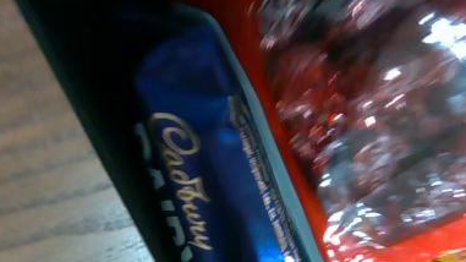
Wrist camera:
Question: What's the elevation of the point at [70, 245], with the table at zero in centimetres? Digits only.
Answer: 0.0

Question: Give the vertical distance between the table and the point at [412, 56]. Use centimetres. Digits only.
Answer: 7.4

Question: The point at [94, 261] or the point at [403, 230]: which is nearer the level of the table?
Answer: point at [94, 261]

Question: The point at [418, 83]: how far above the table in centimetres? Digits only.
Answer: 7.5

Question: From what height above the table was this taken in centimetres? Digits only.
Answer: 15.9

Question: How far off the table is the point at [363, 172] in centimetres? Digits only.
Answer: 7.5

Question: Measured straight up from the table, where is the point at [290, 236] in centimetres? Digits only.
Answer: 8.3

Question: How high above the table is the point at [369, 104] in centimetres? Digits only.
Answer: 7.4

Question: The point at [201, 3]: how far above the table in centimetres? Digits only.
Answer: 5.7

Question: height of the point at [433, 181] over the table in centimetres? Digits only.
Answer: 7.8

